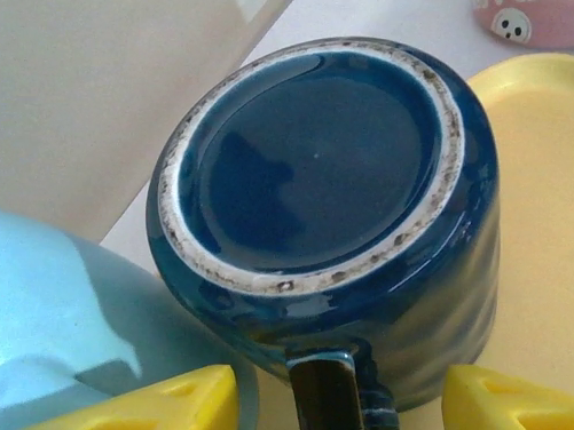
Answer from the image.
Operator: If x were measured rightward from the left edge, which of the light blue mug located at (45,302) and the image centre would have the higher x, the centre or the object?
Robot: The centre.
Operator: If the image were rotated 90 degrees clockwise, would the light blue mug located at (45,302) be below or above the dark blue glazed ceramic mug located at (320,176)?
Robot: Above.
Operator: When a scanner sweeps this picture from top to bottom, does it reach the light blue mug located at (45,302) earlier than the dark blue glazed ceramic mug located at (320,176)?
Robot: No.
